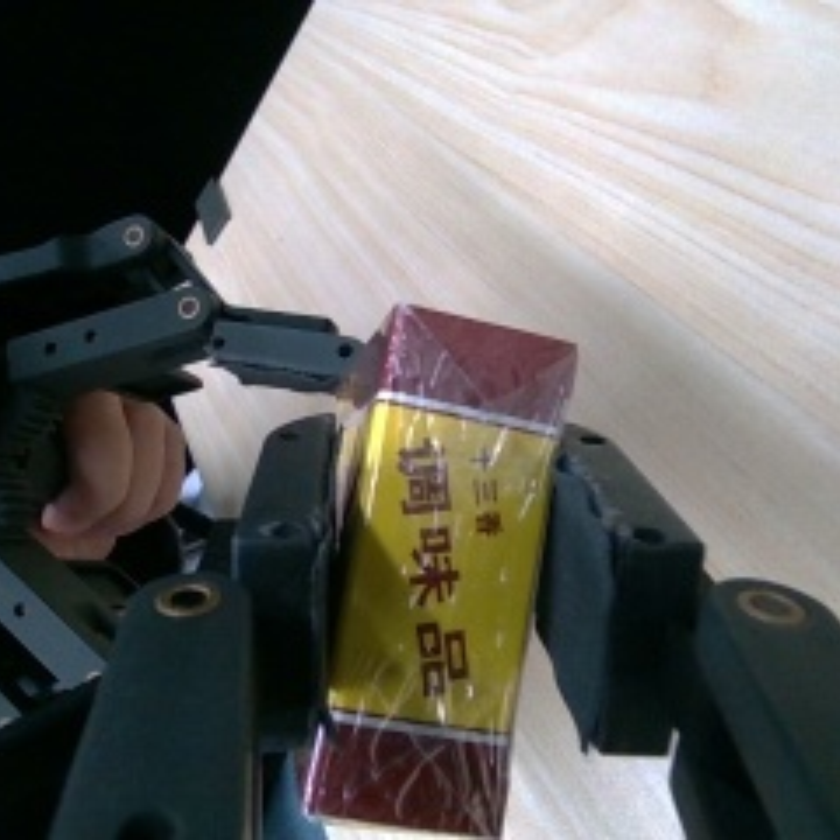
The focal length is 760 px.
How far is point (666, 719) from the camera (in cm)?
7.5
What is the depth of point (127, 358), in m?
0.168
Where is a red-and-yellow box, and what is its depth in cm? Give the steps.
Pixel: (463, 390)
Edges: (344, 558), (534, 589)
Size in the image = sqrt((534 - 344)^2 + (589 - 558)^2) = 193 px
Real size ≈ 2.2 cm
Depth = focal length * real size / size in the image = 760 * 2.2 / 193 = 8.7 cm
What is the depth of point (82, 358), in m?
0.167
